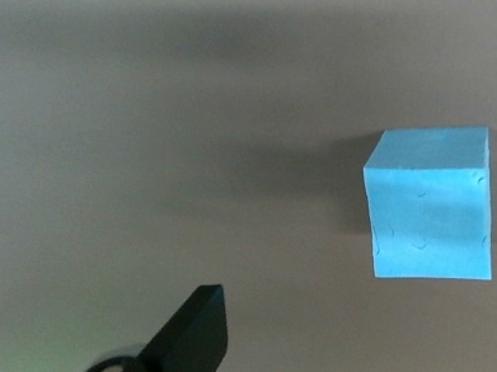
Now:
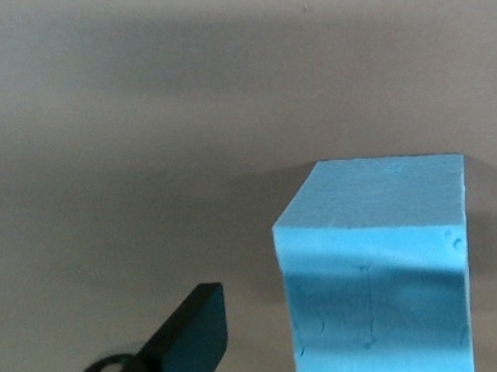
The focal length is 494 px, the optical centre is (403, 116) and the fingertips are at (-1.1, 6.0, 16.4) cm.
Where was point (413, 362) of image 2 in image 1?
[451, 260]
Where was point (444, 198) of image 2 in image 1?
[473, 154]
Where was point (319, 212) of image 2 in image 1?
[392, 160]
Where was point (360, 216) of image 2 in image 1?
[418, 163]
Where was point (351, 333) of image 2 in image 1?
[411, 238]
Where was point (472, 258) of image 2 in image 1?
[494, 203]
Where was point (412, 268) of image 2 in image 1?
[452, 197]
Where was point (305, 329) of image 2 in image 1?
[381, 235]
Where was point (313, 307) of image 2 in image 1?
[386, 221]
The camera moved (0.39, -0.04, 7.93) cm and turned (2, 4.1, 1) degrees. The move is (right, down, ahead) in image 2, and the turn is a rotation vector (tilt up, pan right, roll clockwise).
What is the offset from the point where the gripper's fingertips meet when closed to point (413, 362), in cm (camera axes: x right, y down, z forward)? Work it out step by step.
In image 1: (451, 260)
Lens distortion: small
Corrected for the turn = (451, 260) rotated by (-2, -4.1, -1) degrees = (418, 278)
Shift in y = 278 - 362 = -84 px
Pixels from centre = 278 - 116 = 162 px
Depth = (focal length * move down - pixels from centre * move ahead) / shift = (494 * (-0.04) - 162 * 7.93) / (-84) = (-19.76 - 1284.66) / (-84) = -1304.42 / (-84) = 15.5 cm
Right of the camera = (x - centre x) * depth / focal length = (413 - 403) * 15.5 / 494 = 0.3 cm
Down from the camera = (y - centre y) * depth / focal length = (362 - 116) * 15.5 / 494 = 7.7 cm
Offset = (right, down, depth) - fingertips = (0.3, 7.7, 15.5) - (-1.1, 6.0, 16.4) = (1.4, 1.7, -0.9) cm
Would the fingertips close on that exact spot? maybe
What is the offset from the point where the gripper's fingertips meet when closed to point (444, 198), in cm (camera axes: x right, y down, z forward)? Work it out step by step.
In image 1: (473, 154)
Lens distortion: small
Corrected for the turn = (473, 154) rotated by (-2, -4.1, -1) degrees = (438, 170)
Shift in y = 170 - 198 = -28 px
Pixels from centre = 170 - 116 = 54 px
Depth = (focal length * move down - pixels from centre * move ahead) / shift = (494 * (-0.04) - 54 * 7.93) / (-28) = (-19.76 - 428.22) / (-28) = -447.98 / (-28) = 16.0 cm
Right of the camera = (x - centre x) * depth / focal length = (444 - 403) * 16.0 / 494 = 1.3 cm
Down from the camera = (y - centre y) * depth / focal length = (198 - 116) * 16.0 / 494 = 2.7 cm
Offset = (right, down, depth) - fingertips = (1.3, 2.7, 16.0) - (-1.1, 6.0, 16.4) = (2.4, -3.3, -0.4) cm
Would the fingertips close on that exact spot? no
